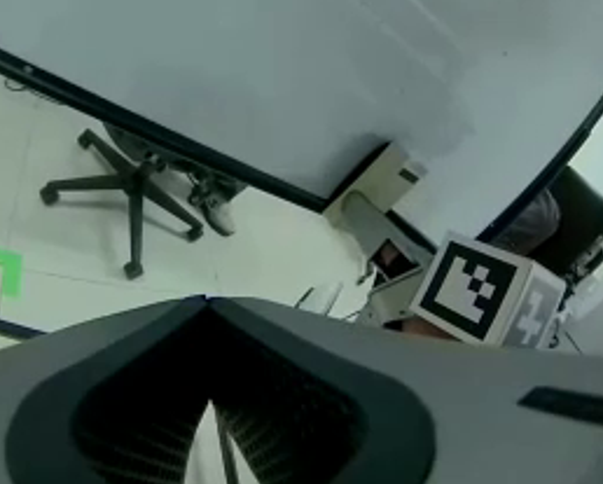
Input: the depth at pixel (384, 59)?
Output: 29.3 centimetres
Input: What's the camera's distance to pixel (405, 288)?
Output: 31.1 centimetres
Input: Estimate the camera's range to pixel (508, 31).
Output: 32.0 centimetres
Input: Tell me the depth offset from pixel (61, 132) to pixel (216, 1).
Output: -104.1 centimetres
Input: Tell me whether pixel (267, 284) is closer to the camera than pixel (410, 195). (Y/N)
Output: N
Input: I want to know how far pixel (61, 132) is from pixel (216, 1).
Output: 143.9 centimetres
